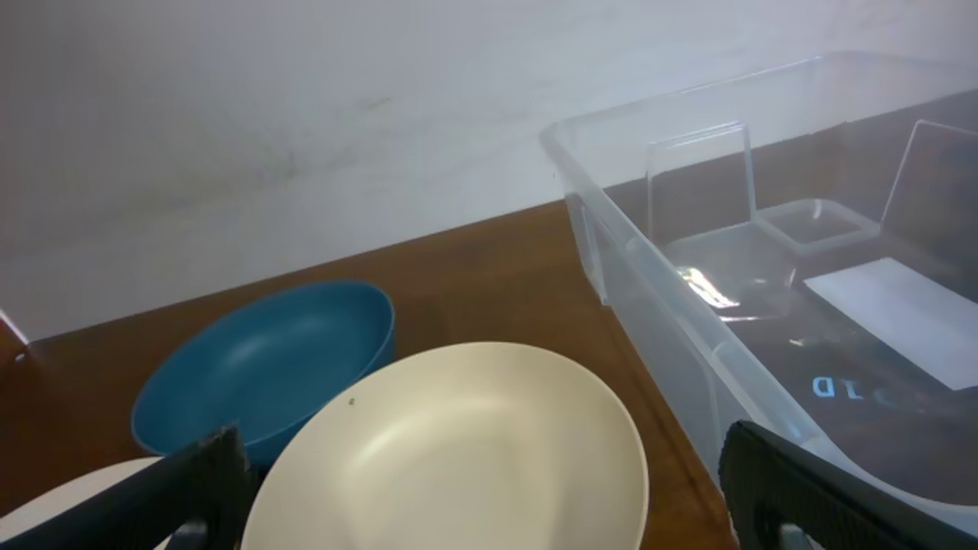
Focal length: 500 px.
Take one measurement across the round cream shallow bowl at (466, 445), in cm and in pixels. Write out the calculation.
Real size ≈ 19.6 cm
Edge pixels: (288, 446), (642, 446)
Size in pixels = 642 - 288 = 354 px
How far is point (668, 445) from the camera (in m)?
0.291
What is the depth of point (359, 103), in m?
0.539
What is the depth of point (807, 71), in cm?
41.8
